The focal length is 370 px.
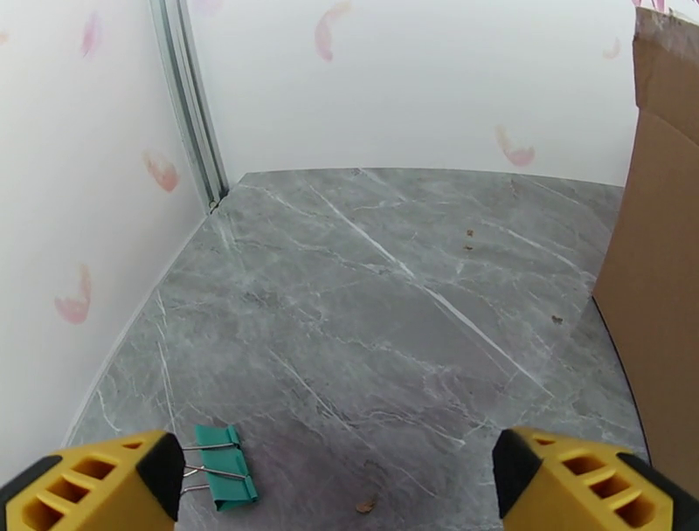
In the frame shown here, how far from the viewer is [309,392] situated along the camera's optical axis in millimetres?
223

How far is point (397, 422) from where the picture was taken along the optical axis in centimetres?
20.0

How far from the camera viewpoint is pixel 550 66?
0.318m

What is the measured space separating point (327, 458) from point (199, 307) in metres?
0.170

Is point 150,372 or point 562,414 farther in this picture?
point 150,372

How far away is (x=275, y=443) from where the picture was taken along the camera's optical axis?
197mm

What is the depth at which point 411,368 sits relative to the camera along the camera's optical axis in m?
0.228

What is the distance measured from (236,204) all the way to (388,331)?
25.7cm

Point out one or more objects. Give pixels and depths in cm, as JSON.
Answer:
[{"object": "grey marble table", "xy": [367, 306], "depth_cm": 27.5}, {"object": "green binder clip", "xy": [218, 463], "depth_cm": 17.3}]

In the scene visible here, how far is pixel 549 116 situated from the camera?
35.7 centimetres

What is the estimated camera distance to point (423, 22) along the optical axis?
323mm

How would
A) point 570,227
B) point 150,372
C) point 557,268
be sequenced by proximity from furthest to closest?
point 570,227 → point 557,268 → point 150,372

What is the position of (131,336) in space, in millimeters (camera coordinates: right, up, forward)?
(-179, -54, 272)

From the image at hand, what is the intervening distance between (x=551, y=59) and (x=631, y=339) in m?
0.322

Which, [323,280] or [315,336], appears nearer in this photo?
[315,336]

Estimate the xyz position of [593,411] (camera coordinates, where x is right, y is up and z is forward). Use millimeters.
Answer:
(161, -88, 178)

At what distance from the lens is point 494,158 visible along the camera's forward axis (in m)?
0.411

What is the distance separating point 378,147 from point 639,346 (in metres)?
0.363
